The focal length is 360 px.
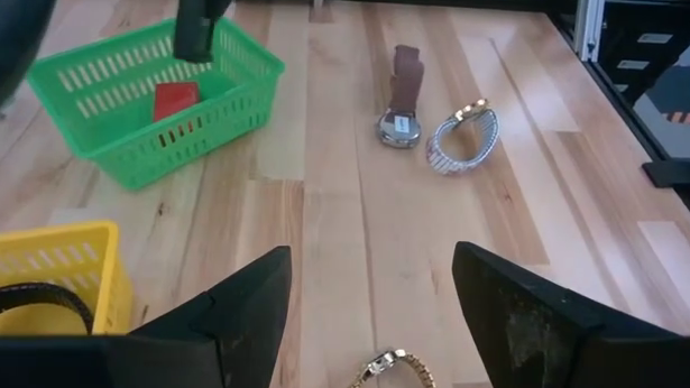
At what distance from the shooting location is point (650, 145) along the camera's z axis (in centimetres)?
34.5

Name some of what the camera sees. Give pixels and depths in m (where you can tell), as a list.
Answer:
- brown-strapped watch (399, 102): 0.322 m
- red rectangle (175, 100): 0.302 m
- silvery band (462, 136)
- black ring (33, 298)
- gold link bracelet (392, 370)

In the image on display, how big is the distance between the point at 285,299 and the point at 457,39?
0.424 meters

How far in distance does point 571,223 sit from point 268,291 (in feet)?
0.920

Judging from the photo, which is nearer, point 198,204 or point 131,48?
point 198,204

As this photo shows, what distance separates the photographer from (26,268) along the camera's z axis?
0.190m

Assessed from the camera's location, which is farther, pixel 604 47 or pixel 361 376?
pixel 604 47

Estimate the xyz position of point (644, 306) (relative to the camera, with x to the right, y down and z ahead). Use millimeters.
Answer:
(204, 77, 245)

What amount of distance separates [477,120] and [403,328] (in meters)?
0.197

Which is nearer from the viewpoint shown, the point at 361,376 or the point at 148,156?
the point at 361,376

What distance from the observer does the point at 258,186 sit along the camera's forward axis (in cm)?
27.9

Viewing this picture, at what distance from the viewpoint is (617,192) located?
0.306 m

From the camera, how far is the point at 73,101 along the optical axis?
281 millimetres

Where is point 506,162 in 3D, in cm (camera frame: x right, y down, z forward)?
(14.1, -2.8, 31.6)

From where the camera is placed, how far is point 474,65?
1.318ft

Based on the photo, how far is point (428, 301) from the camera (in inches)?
9.27

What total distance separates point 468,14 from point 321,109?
27.4cm

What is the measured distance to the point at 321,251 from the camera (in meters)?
0.250
